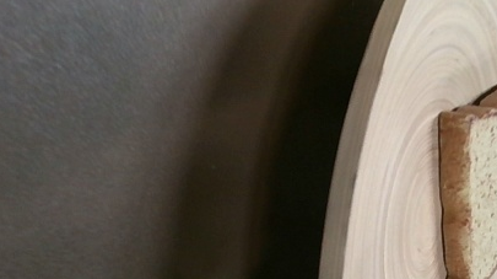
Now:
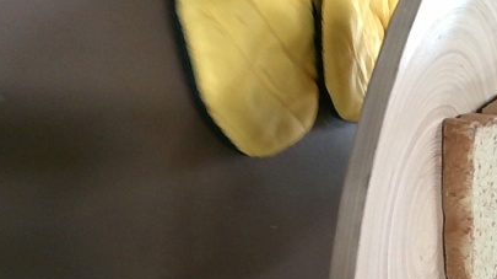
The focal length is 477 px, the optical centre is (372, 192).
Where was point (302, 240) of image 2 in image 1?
[290, 22]
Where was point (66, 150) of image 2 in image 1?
out of view
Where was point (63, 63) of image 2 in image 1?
out of view
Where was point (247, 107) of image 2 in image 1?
out of view
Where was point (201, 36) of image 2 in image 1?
out of view
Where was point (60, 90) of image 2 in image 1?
out of view
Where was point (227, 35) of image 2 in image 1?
out of view
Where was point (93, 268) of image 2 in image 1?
out of view
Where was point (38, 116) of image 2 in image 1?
out of view
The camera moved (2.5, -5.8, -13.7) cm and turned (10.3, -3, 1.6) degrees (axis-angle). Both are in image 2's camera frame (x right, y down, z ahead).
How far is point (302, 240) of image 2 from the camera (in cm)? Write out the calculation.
Same point in image 1: (290, 22)
Lens distortion: small
Without the rotation = (290, 22) rotated by (-10.3, 3, -1.6) degrees = (315, 117)
Shift in y = 117 − 240 = -123 px
Pixels from centre = 117 − 192 = -75 px
Depth = (focal length × move down − pixels from centre × move ahead) / shift = (477 × (-5.8) − (-75) × (-13.7)) / (-123) = (-2766.6 − 1027.5) / (-123) = -3794.1 / (-123) = 30.8 cm
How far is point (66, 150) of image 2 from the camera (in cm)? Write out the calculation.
Same point in image 1: out of view, so can't triangulate
Depth ≈ 18.5 cm
